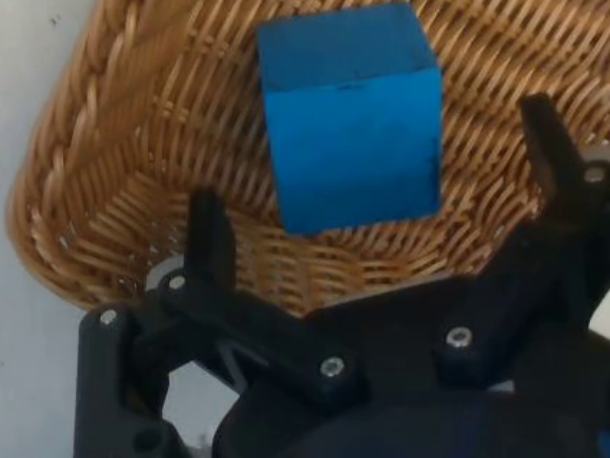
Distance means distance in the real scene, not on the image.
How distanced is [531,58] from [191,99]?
118mm

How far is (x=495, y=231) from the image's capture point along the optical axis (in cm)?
33.7

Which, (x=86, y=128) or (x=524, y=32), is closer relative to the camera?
(x=86, y=128)

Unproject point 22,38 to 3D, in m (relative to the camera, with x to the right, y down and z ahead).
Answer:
(-0.095, -0.064, 0.293)

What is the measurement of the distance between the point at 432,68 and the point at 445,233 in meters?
0.112

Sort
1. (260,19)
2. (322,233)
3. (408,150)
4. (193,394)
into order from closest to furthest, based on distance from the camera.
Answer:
(408,150)
(260,19)
(322,233)
(193,394)

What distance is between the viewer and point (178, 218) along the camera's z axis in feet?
1.020

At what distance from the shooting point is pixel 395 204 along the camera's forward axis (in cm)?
26.7

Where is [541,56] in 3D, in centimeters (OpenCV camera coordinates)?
(8.1, -5.9, 31.0)

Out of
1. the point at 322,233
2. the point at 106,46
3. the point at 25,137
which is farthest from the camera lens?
the point at 322,233

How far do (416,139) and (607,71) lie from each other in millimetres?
93

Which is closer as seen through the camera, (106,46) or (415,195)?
(106,46)

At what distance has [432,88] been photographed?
247 millimetres

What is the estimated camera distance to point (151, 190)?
312mm

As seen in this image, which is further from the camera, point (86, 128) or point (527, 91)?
point (527, 91)

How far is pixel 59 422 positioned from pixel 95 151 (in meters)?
0.181

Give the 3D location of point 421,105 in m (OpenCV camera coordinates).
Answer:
(0.032, -0.034, 0.250)

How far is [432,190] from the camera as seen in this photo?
0.266 metres

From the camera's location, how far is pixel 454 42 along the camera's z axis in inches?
11.88

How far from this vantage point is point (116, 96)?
0.253 metres

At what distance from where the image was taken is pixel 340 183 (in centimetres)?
26.1

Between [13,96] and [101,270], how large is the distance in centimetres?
7.3

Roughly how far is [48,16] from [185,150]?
0.208ft
